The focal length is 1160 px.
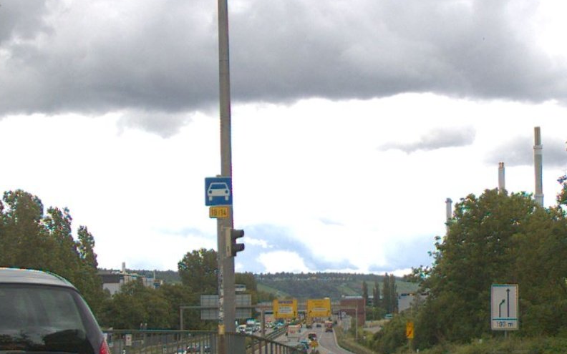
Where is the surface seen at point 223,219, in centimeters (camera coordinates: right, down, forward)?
(-128, 89, 2509)

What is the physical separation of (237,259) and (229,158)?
7.70 feet

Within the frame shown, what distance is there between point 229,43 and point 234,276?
5390mm

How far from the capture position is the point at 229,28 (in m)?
28.4

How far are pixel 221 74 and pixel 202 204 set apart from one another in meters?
4.28

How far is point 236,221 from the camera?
27933 mm

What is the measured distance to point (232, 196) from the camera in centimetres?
2513

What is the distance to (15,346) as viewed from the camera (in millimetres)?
7086

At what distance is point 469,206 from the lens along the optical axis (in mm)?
78767

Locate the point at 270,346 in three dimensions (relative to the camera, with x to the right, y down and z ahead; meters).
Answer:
(-0.40, 4.87, 34.72)

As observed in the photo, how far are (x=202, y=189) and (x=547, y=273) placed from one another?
4424 centimetres

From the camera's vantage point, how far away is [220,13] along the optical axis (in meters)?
28.4

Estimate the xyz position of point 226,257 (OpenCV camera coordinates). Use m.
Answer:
(-1.35, 1.83, 27.74)

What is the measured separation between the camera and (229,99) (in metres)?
28.2

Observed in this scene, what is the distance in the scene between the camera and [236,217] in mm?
27977

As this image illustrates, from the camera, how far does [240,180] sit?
81.9ft

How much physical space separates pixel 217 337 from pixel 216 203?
2.79 m
